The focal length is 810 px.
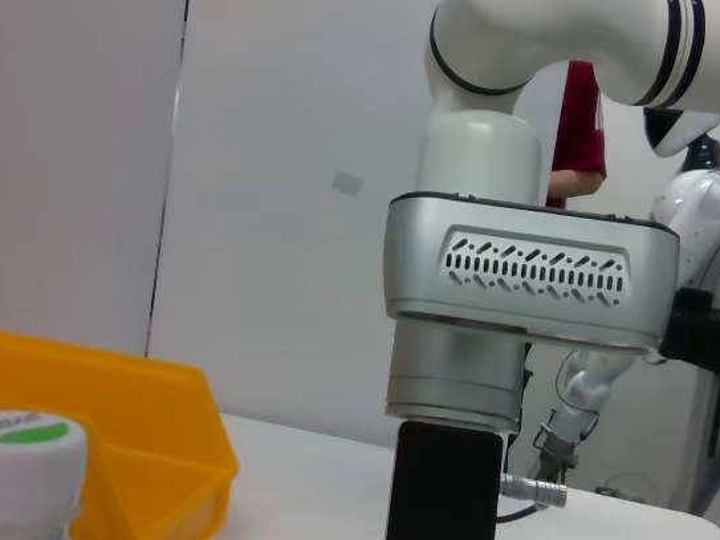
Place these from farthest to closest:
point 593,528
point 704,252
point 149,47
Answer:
point 704,252 > point 149,47 > point 593,528

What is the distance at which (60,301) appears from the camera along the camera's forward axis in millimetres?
729

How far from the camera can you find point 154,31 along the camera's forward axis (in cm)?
81.1

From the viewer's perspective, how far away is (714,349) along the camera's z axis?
1897 mm

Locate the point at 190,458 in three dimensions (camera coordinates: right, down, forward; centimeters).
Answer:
(-11.1, 12.3, 52.7)

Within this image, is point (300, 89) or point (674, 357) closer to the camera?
point (300, 89)

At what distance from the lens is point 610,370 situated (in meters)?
1.902

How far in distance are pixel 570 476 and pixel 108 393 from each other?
200.7cm

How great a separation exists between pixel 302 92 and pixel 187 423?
429mm

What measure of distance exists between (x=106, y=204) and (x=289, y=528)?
1.199 ft

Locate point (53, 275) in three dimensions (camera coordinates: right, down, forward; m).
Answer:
(-0.268, 0.005, 0.712)

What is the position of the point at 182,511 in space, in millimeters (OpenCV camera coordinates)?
(-99, 134, 449)

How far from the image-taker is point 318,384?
86.2 centimetres

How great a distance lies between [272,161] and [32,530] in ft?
2.262

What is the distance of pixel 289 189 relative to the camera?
2.793 ft

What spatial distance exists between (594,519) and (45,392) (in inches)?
18.21

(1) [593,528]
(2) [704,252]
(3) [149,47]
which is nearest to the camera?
(1) [593,528]

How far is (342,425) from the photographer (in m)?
0.861

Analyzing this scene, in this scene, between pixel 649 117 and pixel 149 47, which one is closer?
pixel 149 47

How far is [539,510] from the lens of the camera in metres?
0.705

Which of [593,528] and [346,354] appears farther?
[346,354]

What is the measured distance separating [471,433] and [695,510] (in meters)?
1.784

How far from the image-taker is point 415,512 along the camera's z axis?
0.382 meters
